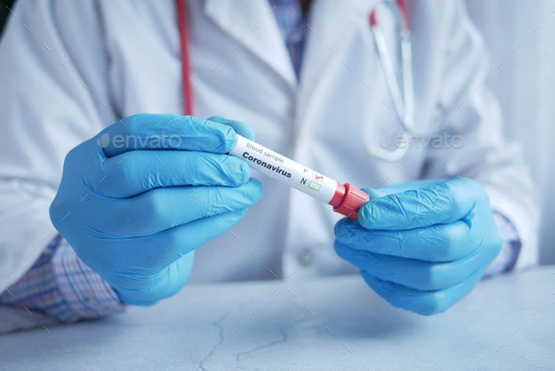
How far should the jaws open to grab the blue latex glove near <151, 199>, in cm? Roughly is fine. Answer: Roughly 12 centimeters.
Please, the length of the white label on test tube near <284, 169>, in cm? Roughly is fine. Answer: Roughly 6 centimeters.
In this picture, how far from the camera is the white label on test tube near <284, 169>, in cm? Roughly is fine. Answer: Roughly 26 centimeters.
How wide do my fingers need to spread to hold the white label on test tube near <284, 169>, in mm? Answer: Roughly 14 millimeters.
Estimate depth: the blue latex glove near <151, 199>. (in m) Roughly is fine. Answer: Roughly 0.24 meters.
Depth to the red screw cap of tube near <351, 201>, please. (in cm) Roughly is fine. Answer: Roughly 27 centimeters.
